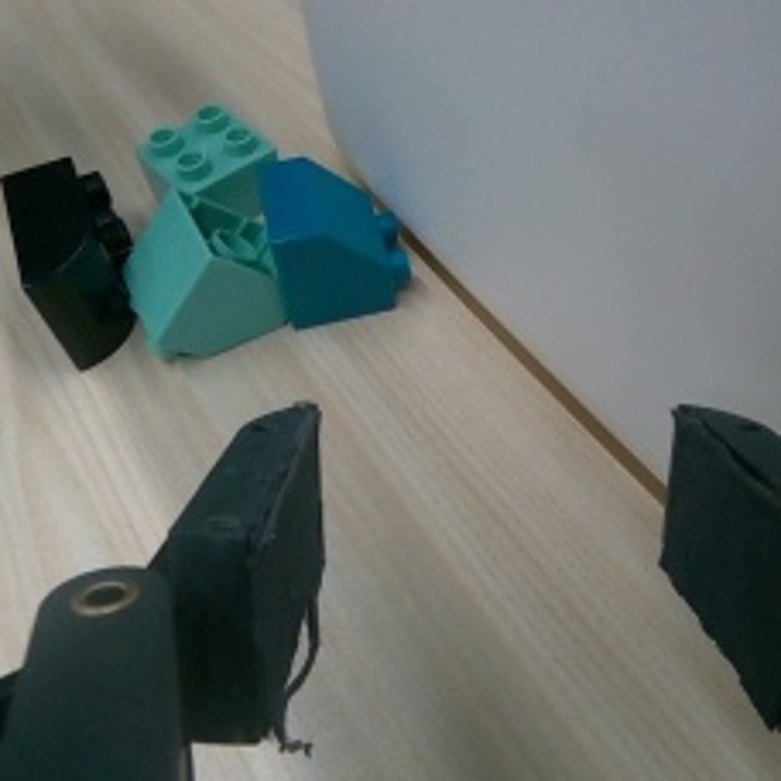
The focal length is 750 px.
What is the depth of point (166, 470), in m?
0.179
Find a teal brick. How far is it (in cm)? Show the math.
Position in the image: (203, 265)
Edges: (172, 193), (223, 346)
Span in pixels = sqrt((223 - 172)^2 + (346 - 193)^2) = 161 px
True span: about 4.1 cm
Distance = focal length * true span / span in pixels = 750 * 4.1 / 161 = 19.1 cm
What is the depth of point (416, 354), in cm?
19.6
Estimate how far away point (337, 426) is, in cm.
18.4
